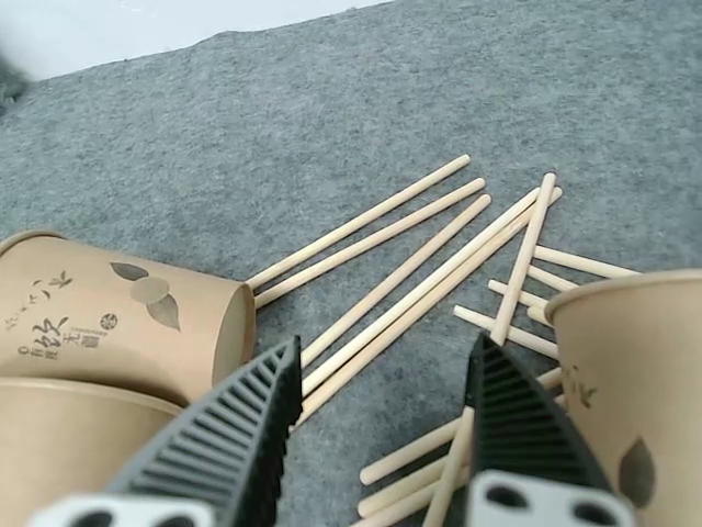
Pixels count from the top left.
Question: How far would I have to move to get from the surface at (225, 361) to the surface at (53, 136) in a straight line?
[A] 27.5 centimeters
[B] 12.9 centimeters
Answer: A

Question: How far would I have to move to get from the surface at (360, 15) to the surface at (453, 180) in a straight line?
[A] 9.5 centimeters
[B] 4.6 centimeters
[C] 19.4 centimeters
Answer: C

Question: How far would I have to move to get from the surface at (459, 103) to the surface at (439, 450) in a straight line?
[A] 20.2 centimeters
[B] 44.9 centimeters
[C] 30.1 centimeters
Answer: A

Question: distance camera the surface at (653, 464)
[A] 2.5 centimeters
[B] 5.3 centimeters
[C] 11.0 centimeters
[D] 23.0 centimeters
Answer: C

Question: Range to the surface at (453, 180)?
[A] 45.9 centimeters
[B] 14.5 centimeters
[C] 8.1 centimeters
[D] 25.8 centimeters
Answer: D

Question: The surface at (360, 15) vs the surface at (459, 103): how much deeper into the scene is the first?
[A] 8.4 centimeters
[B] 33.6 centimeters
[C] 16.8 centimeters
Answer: A

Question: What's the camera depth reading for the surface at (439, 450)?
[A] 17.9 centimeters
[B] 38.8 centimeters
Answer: A

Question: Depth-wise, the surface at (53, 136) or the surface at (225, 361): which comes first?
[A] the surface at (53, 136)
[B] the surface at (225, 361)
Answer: B

